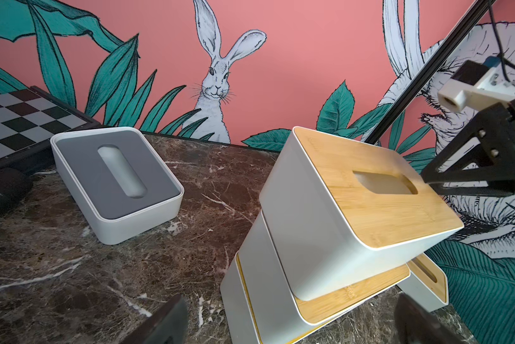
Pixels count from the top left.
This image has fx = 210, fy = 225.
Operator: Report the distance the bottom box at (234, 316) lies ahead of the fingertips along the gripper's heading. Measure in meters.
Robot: 0.126 m
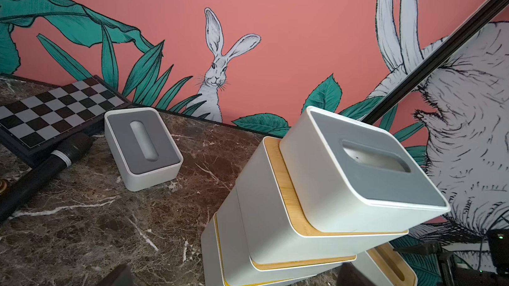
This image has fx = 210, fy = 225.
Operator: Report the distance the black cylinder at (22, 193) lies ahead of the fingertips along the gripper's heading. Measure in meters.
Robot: 0.222 m
